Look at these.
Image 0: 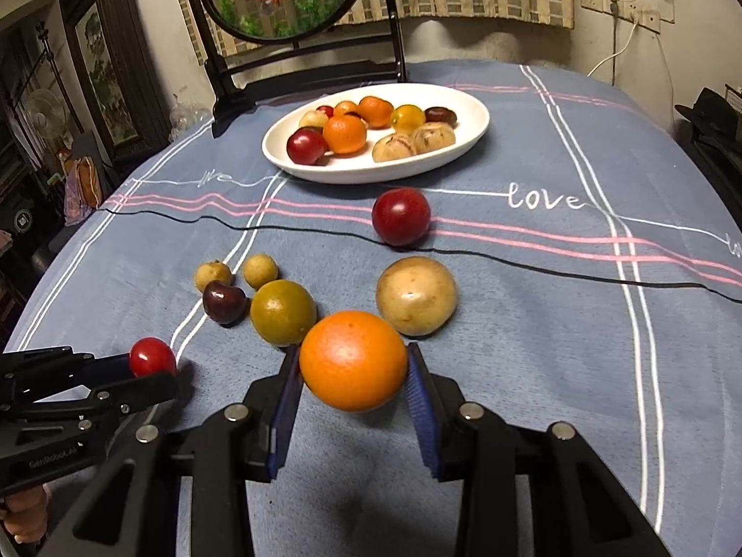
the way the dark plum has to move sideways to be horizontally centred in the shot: right.
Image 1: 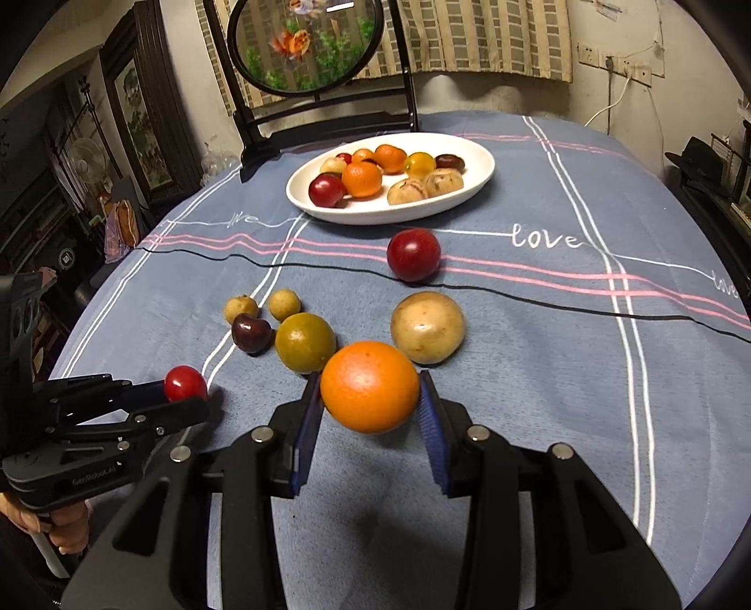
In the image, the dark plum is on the left.
